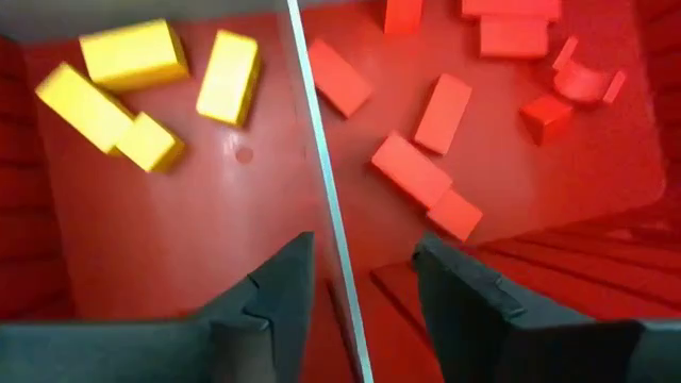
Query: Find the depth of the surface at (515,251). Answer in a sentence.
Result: The photo places the surface at (515,251) at a depth of 25.5 centimeters.
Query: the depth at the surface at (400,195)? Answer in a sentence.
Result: The depth of the surface at (400,195) is 28.9 centimeters.
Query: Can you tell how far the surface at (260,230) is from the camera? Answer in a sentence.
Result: The range from the camera to the surface at (260,230) is 27.9 centimeters.
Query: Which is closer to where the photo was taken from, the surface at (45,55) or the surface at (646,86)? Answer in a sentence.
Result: Comparing the surface at (45,55) with the surface at (646,86), the nearer to the camera is the surface at (45,55).
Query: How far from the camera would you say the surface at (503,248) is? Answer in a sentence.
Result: The surface at (503,248) has a depth from the camera of 26.8 centimeters.
